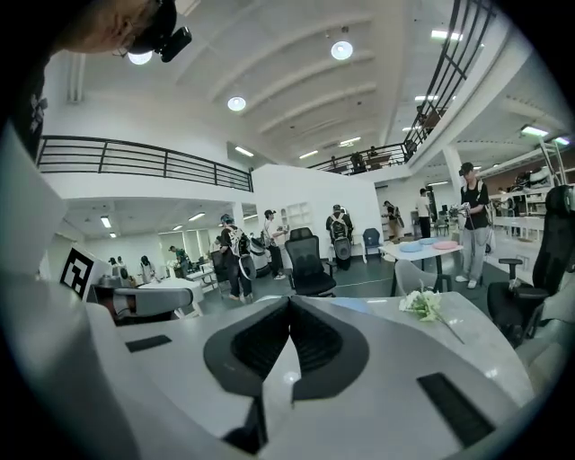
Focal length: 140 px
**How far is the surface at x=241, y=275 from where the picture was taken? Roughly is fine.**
8 ft.

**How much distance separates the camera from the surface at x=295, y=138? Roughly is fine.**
19 ft.

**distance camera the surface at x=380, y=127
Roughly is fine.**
14 ft.

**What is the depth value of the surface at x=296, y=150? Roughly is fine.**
19 ft.

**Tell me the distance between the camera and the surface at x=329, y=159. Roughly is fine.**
18 ft.

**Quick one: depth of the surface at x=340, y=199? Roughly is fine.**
12 ft.

